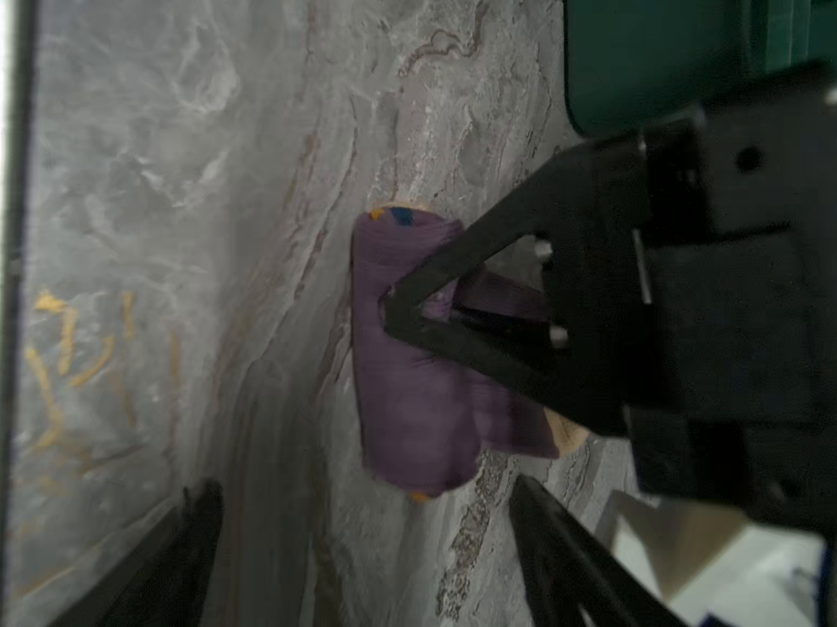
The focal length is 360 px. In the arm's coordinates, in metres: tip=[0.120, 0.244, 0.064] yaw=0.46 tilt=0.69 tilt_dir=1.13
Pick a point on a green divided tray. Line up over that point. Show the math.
Green divided tray: pixel (664, 40)
Going straight down, the gripper lands at: (285, 426)
Offset right in the picture ≈ 0.174 m
Offset up in the picture ≈ 0.163 m
Picture right, in the arm's axes = (cos(yaw), sin(yaw)) = (cos(0.46), sin(0.46)) = (0.896, 0.444)
Picture up, in the arm's axes = (-sin(yaw), cos(yaw)) = (-0.444, 0.896)
Move = offset right * picture right + offset up * picture up = 0.174 * (0.896, 0.444) + 0.163 * (-0.444, 0.896) = (0.084, 0.223) m
Goal = tip + move = (0.120, 0.244) + (0.084, 0.223) = (0.204, 0.467) m
Length of the move = sqrt(0.084^2 + 0.223^2) = 0.238 m
Lined up to begin with (within 0.02 m)? 0.238 >= 0.02, so no
